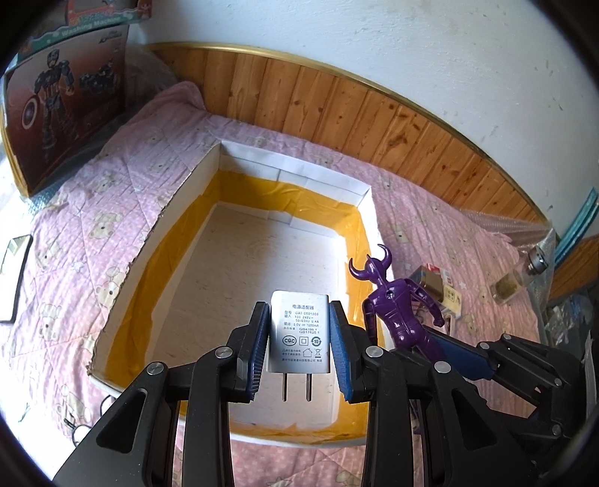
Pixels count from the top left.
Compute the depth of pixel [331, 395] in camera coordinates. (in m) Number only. 0.235
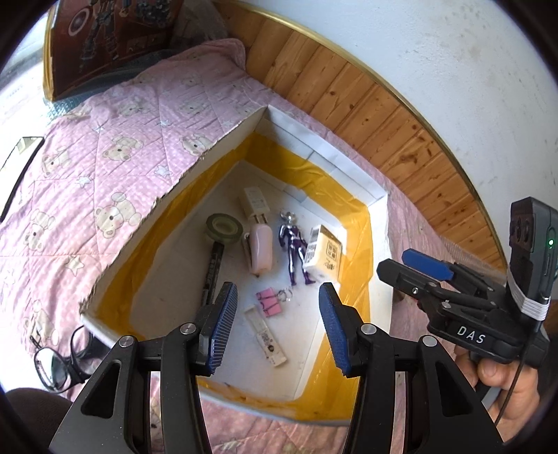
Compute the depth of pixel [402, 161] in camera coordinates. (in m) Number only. 0.556
